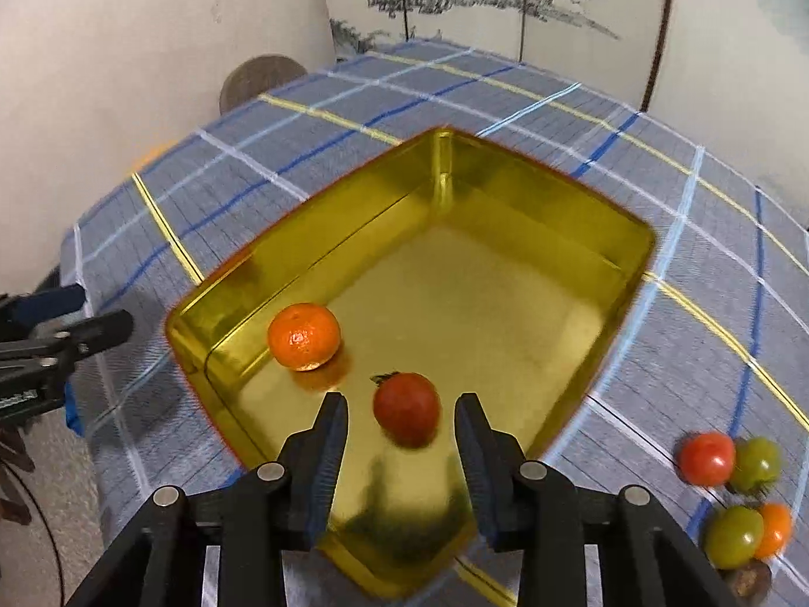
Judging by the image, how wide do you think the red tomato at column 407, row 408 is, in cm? 3.1cm
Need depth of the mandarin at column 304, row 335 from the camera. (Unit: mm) 171mm
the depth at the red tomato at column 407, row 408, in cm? 15.1cm
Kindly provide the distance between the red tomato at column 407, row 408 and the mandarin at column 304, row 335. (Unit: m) 0.062m
